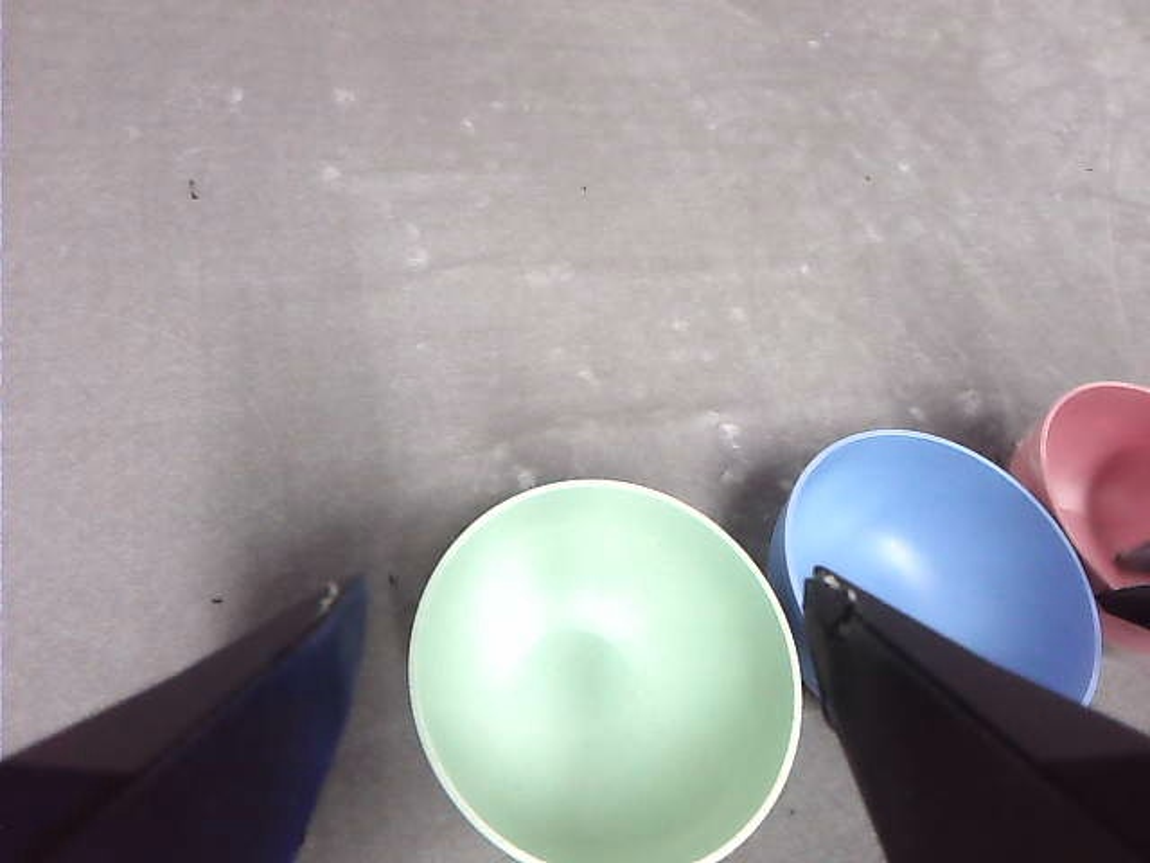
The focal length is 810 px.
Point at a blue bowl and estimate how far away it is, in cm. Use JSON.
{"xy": [937, 554], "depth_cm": 42.2}
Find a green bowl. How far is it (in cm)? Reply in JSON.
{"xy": [606, 675], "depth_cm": 37.2}
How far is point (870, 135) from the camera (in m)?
0.650
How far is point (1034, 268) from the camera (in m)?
0.605
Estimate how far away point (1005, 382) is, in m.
0.535
